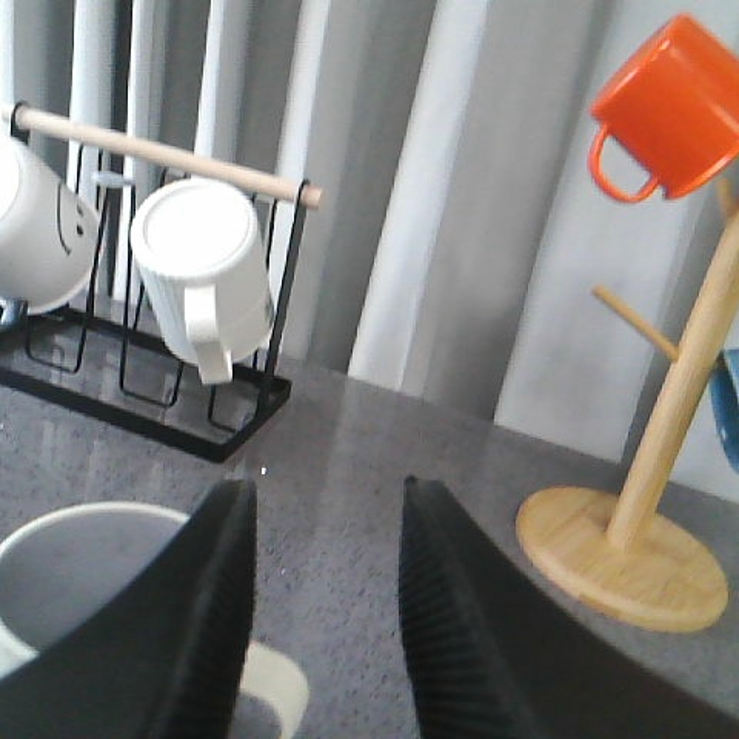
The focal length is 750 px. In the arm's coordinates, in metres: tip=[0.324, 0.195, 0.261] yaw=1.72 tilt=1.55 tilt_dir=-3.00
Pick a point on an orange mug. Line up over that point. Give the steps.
Orange mug: pixel (682, 107)
Going straight down, the gripper lands: below the picture
Offset right in the picture ≈ 0.176 m
Offset up in the picture ≈ 0.307 m
Picture right, in the arm's axes = (cos(yaw), sin(yaw)) = (cos(1.72), sin(1.72)) = (-0.149, 0.989)
Picture up, in the arm's axes = (-sin(yaw), cos(yaw)) = (-0.989, -0.149)
Move = offset right × picture right + offset up × picture up = 0.176 × (-0.149, 0.989) + 0.307 × (-0.989, -0.149) = (-0.330, 0.128) m
Target = tip + move = (0.324, 0.195) + (-0.330, 0.128) = (-0.006, 0.323) m
Length of the move = √((-0.330)² + 0.128²) = 0.354 m
Lined up to begin with (within 0.02 m)? 0.354 ≥ 0.02, so no
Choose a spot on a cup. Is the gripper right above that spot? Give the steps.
Cup: pixel (197, 247)
Going straight down, the gripper lands: below the picture
Offset right in the picture ≈ -0.074 m
Offset up in the picture ≈ 0.360 m
Picture right, in the arm's axes = (cos(yaw), sin(yaw)) = (cos(1.72), sin(1.72)) = (-0.149, 0.989)
Picture up, in the arm's axes = (-sin(yaw), cos(yaw)) = (-0.989, -0.149)
Move = offset right × picture right + offset up × picture up = -0.074 × (-0.149, 0.989) + 0.360 × (-0.989, -0.149) = (-0.345, -0.127) m
Target = tip + move = (0.324, 0.195) + (-0.345, -0.127) = (-0.021, 0.068) m
Length of the move = √((-0.345)² + (-0.127)²) = 0.368 m
Lined up (within 0.02 m)? 0.368 ≥ 0.02, so no
